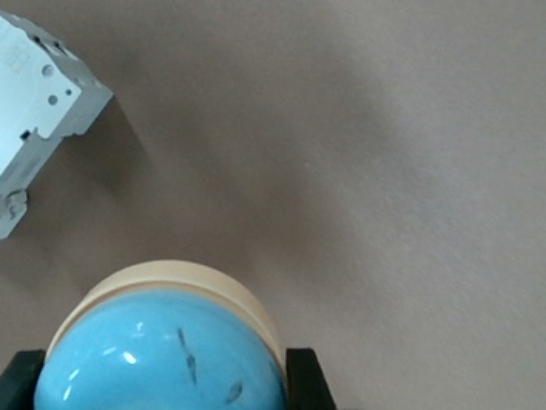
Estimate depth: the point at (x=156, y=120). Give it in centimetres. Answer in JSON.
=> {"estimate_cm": 22}
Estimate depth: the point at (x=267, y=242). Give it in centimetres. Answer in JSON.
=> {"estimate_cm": 22}
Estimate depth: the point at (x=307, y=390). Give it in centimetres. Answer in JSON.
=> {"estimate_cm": 14}
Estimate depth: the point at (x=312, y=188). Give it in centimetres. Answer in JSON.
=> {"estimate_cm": 22}
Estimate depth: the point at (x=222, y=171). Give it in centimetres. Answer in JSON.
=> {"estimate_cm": 22}
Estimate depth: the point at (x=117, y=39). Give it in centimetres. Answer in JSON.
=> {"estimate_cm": 21}
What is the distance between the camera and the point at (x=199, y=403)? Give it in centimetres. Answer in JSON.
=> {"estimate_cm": 12}
